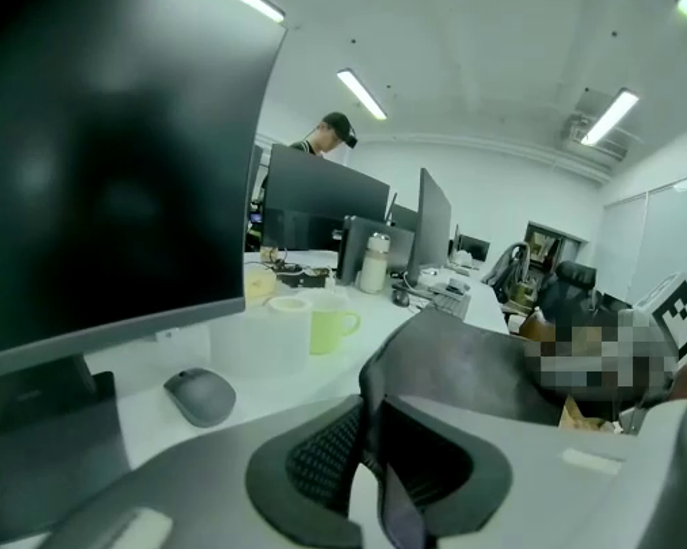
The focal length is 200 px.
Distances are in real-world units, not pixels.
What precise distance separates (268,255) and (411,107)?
13.574 ft

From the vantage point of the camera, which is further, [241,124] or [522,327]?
[522,327]

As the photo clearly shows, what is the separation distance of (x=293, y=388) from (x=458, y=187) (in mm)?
4200

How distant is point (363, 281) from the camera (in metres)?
0.72

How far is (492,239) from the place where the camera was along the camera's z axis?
10.073 feet

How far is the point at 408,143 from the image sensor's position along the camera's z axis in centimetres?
379.2

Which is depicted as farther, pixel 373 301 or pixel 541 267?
pixel 541 267

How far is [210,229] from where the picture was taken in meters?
0.17

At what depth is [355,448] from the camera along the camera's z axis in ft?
0.27

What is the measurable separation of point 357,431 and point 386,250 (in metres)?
0.65

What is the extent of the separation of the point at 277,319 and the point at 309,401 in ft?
0.38

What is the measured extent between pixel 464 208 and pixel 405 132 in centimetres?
204.2

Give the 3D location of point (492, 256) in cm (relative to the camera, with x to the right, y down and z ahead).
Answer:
(262.5, -36.9, 307.4)

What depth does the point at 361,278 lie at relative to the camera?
72.6cm

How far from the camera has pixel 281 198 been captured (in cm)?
72.0

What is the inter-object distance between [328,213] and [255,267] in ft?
1.19

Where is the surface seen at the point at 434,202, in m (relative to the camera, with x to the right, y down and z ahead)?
(0.323, -0.268, 0.683)

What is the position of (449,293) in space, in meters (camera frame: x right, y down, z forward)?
(0.442, 0.075, 0.782)

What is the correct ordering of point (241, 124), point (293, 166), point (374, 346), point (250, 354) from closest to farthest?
point (241, 124), point (250, 354), point (374, 346), point (293, 166)

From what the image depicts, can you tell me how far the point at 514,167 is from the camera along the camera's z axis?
2.78 metres

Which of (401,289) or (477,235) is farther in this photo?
(477,235)

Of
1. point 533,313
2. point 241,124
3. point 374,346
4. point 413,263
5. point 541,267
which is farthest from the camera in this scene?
point 541,267

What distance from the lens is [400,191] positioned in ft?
12.88
